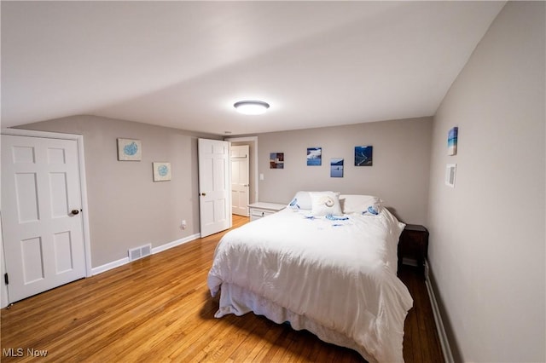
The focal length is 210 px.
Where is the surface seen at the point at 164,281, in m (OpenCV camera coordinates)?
(-1.36, 1.26, 2.69)

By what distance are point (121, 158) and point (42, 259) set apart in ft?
4.76

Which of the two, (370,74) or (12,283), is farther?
(12,283)

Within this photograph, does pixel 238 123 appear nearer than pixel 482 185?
No

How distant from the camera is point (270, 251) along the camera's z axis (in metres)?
1.92

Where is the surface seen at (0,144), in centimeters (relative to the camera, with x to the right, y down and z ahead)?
(-270, -37, 212)

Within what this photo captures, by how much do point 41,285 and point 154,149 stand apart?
215 cm

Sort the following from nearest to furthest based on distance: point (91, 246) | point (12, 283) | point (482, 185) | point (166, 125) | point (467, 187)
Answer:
1. point (482, 185)
2. point (467, 187)
3. point (12, 283)
4. point (91, 246)
5. point (166, 125)

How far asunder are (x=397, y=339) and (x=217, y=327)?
143 centimetres

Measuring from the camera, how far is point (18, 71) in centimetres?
103

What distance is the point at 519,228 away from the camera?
0.78 meters

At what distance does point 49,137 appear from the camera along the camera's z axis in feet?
8.05

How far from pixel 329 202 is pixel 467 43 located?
2181 mm

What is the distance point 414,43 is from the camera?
1.21 meters

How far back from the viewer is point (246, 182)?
605 centimetres

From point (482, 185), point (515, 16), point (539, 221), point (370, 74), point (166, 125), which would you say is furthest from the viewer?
point (166, 125)

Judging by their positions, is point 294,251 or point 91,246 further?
point 91,246

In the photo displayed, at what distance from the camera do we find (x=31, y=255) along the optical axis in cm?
237

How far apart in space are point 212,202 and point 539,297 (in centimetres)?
430

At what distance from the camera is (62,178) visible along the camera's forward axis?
257 centimetres

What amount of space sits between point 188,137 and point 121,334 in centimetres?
308

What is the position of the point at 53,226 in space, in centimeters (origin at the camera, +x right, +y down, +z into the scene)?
(-258, 53, 251)

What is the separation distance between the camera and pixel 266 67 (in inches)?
57.7
